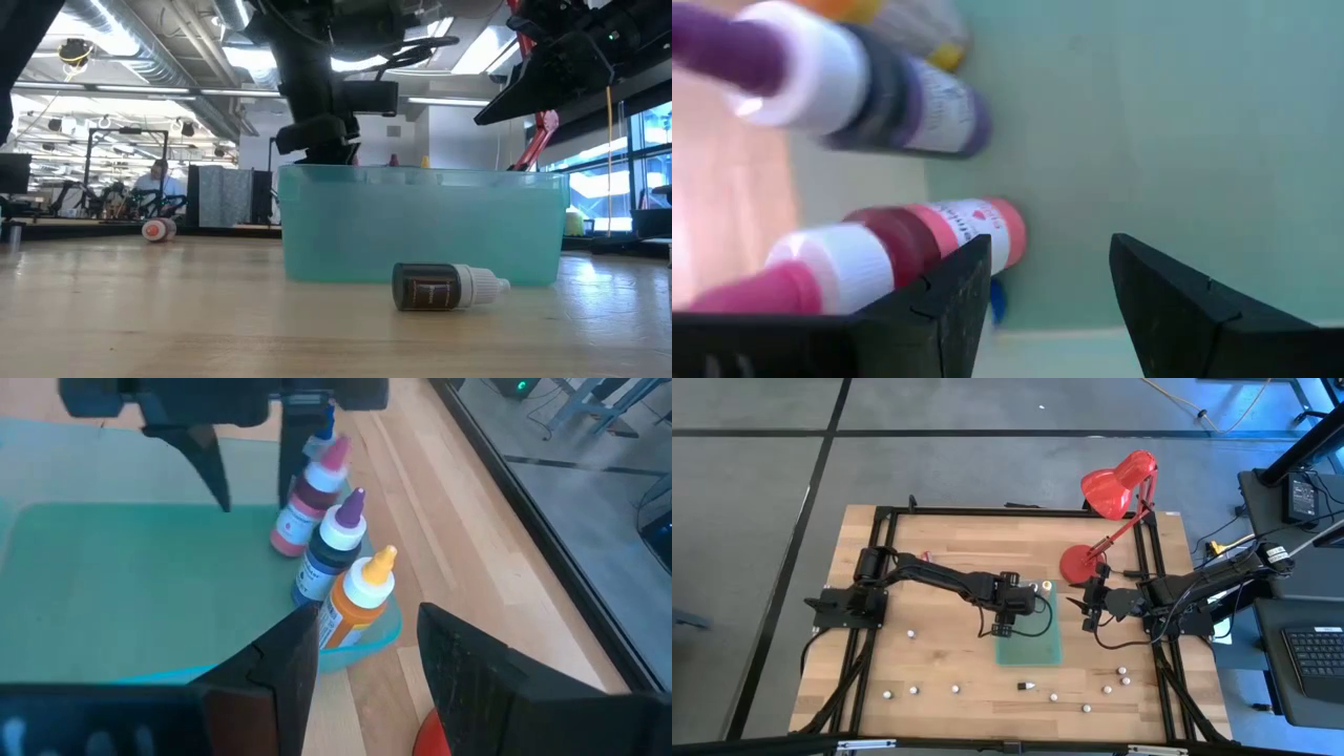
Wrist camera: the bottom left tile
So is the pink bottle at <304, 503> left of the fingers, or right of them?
Left
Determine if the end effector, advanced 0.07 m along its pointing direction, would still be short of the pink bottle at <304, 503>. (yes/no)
Yes
